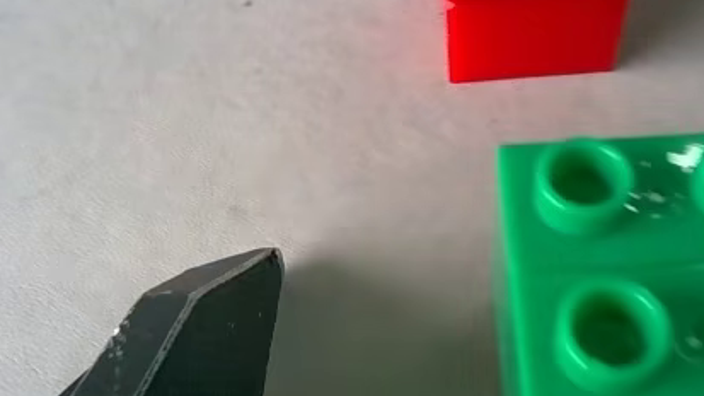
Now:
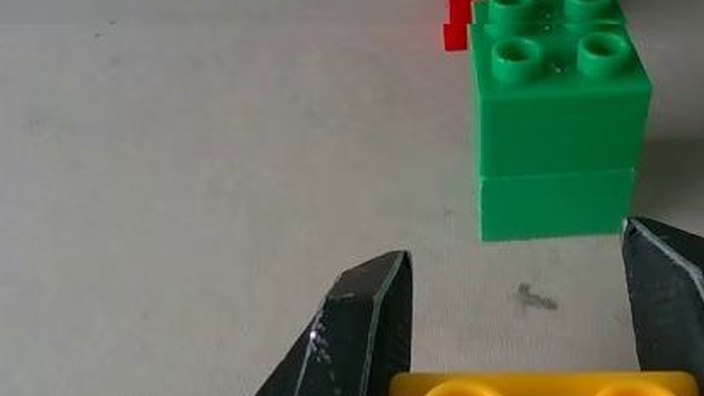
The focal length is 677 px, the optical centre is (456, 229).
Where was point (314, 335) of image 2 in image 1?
on the gripper
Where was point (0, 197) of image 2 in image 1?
out of view
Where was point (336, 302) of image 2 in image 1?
on the gripper
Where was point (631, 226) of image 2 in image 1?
on the gripper
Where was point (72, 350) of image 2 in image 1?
out of view
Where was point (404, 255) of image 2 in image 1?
on the gripper
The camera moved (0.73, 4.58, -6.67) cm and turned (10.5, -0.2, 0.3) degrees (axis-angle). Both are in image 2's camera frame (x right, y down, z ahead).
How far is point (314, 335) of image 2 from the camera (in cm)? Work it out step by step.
In image 1: it moves with the camera, so can't triangulate
Estimated depth ≈ 7.4 cm
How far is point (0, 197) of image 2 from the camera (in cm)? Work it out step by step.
In image 1: out of view, so can't triangulate
Estimated depth ≈ 16.2 cm
